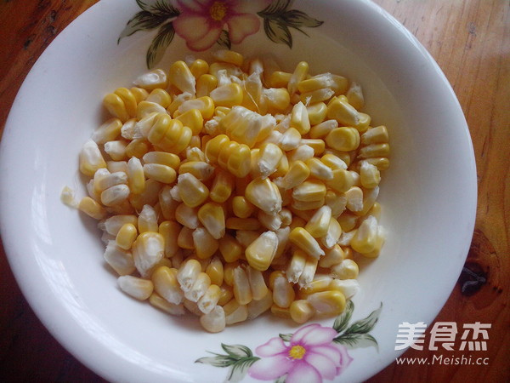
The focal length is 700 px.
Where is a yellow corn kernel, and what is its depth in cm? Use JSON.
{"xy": [148, 251], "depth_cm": 22.1}
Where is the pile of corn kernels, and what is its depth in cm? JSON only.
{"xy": [235, 188], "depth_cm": 23.1}
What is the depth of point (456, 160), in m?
0.22
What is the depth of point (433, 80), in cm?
23.0
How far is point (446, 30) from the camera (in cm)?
28.0
